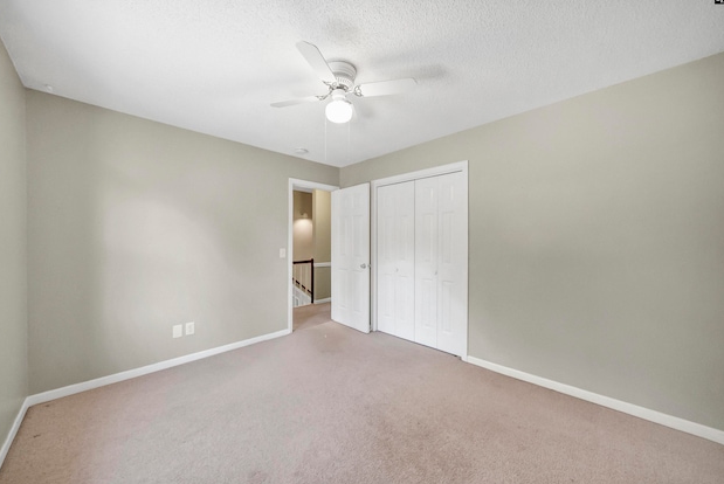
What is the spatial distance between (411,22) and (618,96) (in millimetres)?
1785

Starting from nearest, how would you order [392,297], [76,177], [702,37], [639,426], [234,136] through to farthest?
[702,37]
[639,426]
[76,177]
[234,136]
[392,297]

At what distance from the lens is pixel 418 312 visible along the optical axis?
3467mm

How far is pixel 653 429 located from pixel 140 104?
15.5 feet

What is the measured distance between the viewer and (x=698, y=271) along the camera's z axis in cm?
182

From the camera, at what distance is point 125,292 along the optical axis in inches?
102

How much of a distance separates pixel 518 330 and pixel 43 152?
172 inches

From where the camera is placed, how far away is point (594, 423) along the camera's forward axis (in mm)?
1949

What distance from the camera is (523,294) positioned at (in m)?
2.57

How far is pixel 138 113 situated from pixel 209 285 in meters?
1.83

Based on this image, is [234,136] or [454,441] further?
[234,136]

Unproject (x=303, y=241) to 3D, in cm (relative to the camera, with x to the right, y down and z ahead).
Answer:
(-158, -2, 743)

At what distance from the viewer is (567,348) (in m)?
2.32

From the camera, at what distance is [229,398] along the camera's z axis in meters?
2.29

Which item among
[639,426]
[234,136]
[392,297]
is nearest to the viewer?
[639,426]

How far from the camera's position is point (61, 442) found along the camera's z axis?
5.86 feet

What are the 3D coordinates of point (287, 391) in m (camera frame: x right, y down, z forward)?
(-0.65, 1.30, 2.40)

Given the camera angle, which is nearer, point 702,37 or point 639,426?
point 702,37

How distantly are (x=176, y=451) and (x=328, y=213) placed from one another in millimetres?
4802

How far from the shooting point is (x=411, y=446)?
1.75 m

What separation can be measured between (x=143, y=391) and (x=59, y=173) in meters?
1.96

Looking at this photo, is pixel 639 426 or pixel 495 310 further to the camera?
pixel 495 310

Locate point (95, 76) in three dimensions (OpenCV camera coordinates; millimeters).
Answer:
(-1960, -1217, 2031)
